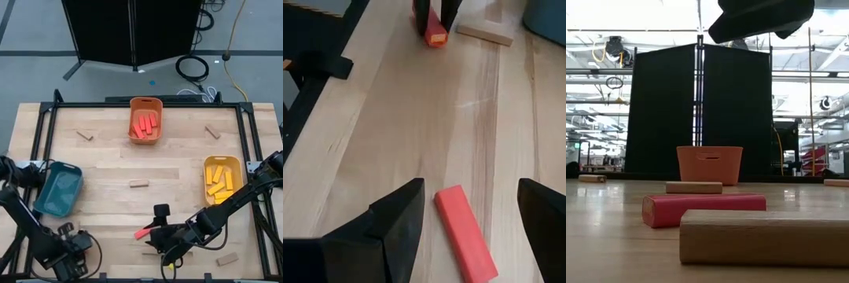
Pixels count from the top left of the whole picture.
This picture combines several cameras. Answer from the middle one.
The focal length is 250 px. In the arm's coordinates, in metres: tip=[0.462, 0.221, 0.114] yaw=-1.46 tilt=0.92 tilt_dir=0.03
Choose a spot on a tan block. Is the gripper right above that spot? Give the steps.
Tan block: at (487, 33)
Where the gripper would land: (447, 236)
Error right in the image ≈ 0.049 m
Error up in the image ≈ 0.254 m
Image right, in the arm's axes = (cos(yaw), sin(yaw)) = (cos(-1.46), sin(-1.46)) = (0.111, -0.994)
Image up, in the arm's axes = (-sin(yaw), cos(yaw)) = (0.994, 0.111)
Move = error right * image right + error up * image up = 0.049 * (0.111, -0.994) + 0.254 * (0.994, 0.111) = (0.258, -0.021) m
Goal = tip + move = (0.462, 0.221) + (0.258, -0.021) = (0.720, 0.200) m
Distance to move = sqrt(0.258^2 + (-0.021)^2) = 0.259 m
Lined up (within 0.02 m)? 0.259 >= 0.02, so no
